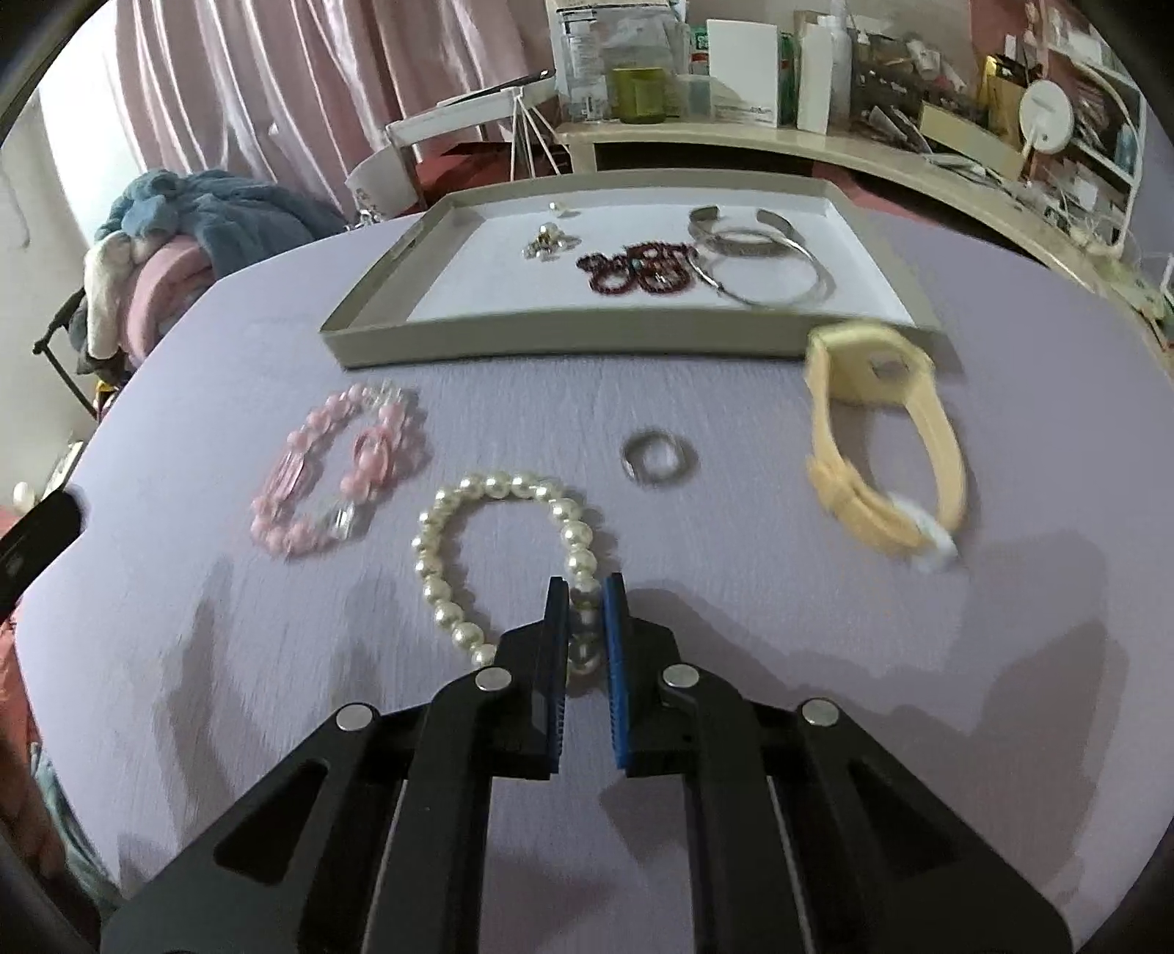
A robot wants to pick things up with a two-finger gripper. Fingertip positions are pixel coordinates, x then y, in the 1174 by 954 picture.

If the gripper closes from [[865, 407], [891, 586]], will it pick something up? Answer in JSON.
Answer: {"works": false, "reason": "finger_hits_object"}

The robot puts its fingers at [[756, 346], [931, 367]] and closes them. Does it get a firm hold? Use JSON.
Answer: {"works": false, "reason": "slips"}

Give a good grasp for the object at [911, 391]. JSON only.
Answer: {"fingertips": [[756, 450], [961, 443]]}

